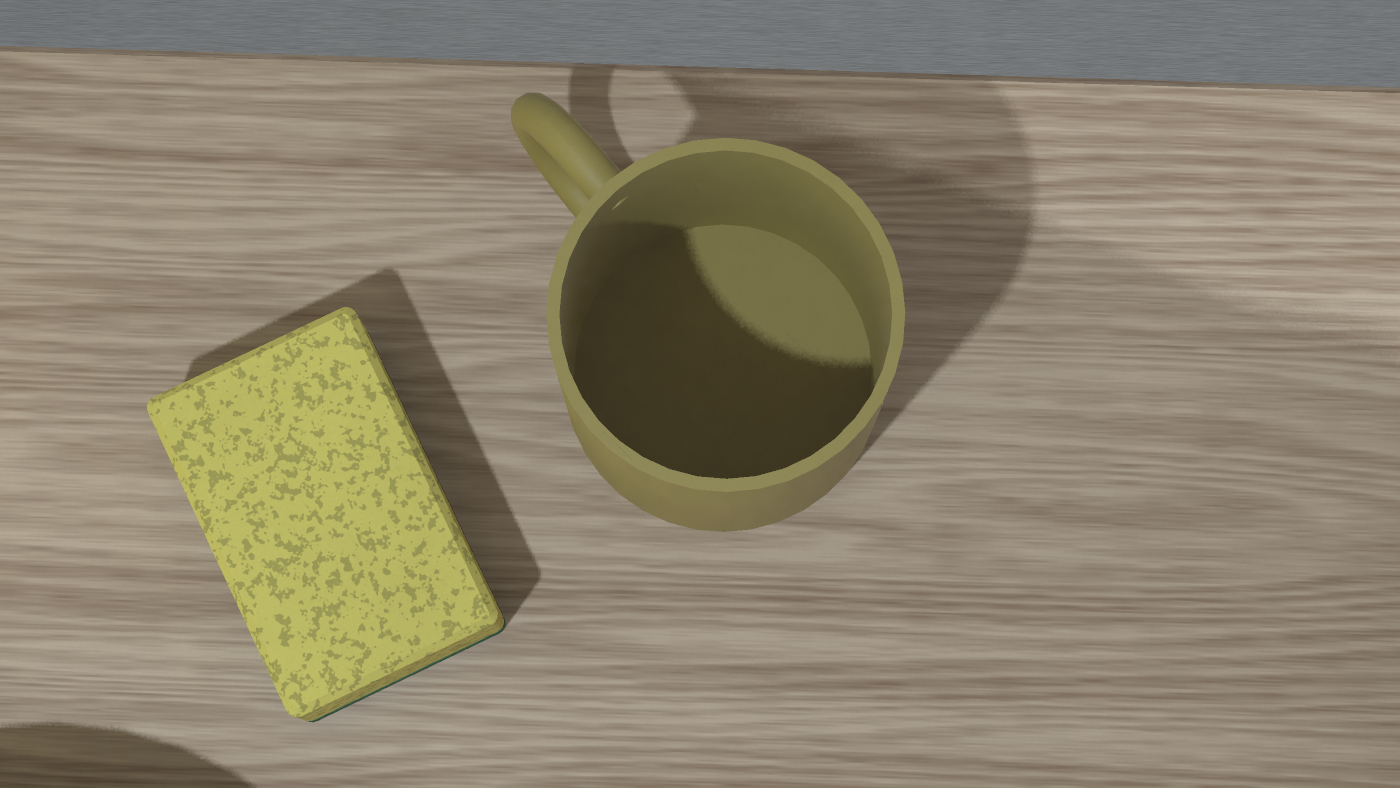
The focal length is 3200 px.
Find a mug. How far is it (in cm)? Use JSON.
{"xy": [715, 321], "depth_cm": 82.2}
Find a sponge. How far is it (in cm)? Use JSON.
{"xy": [325, 516], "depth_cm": 78.4}
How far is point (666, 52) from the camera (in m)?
1.468
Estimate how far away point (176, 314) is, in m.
0.826
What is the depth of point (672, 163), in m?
0.742
